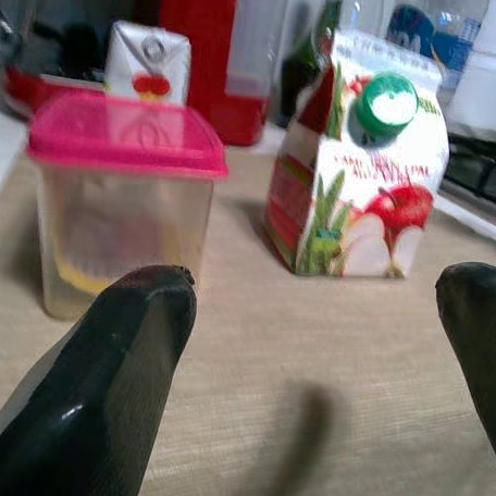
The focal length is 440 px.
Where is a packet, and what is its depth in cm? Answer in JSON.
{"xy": [362, 157], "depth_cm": 20.7}
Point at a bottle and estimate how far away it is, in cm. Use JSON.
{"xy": [439, 10], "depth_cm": 28.8}
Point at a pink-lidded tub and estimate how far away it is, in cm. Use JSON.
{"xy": [131, 168], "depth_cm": 13.3}
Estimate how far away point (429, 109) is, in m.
0.22
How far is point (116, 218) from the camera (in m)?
0.14
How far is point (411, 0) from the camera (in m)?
0.29
